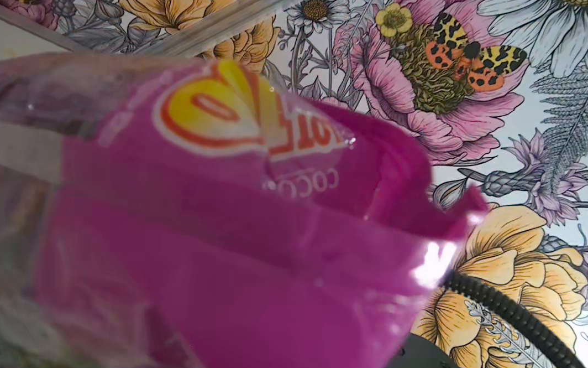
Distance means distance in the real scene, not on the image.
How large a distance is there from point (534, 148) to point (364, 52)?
0.321 m

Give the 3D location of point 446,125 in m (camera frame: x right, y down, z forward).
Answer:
(0.261, -0.093, 0.639)

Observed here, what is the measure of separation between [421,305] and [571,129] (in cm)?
66.2

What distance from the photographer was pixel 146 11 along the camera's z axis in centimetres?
69.9

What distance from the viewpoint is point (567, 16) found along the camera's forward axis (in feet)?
1.933

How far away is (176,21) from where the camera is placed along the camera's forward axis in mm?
750

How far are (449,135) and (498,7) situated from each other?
212 millimetres

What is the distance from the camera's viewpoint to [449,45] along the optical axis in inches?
25.35

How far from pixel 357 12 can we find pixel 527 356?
24.15 inches

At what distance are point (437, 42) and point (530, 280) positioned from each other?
39.6 cm

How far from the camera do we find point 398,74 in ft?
2.194

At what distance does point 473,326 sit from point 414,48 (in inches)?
17.73

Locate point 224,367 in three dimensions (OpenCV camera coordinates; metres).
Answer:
(-0.014, 0.034, 0.074)

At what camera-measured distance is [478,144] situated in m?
0.622

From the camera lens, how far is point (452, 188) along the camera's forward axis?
63.1 centimetres

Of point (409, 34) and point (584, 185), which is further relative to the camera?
point (409, 34)

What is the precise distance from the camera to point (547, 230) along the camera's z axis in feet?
1.916

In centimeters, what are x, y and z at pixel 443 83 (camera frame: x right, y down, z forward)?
(25.7, -16.2, 64.3)

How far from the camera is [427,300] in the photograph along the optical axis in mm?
69
